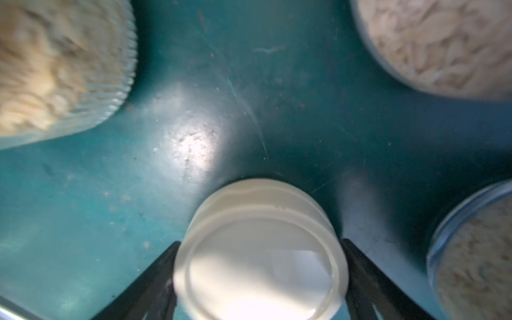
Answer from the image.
Could you estimate how far the beige lid at (260, 262) is from the fingertips of the gripper?
Answer:
2.0 centimeters
